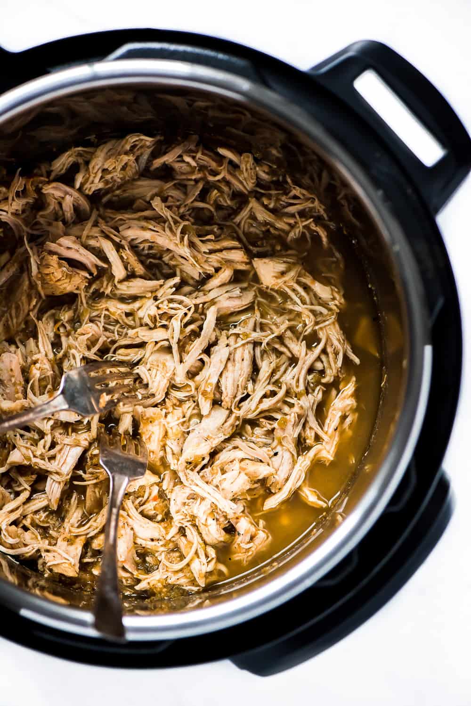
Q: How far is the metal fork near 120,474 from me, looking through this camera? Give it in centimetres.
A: approx. 39.9 cm
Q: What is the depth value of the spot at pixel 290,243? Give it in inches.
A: approx. 16.7 in
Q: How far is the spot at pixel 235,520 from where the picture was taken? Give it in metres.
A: approx. 0.418 m
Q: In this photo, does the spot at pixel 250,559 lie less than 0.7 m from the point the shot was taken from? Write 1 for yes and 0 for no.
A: 1
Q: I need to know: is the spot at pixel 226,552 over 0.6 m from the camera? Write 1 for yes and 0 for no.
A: 0
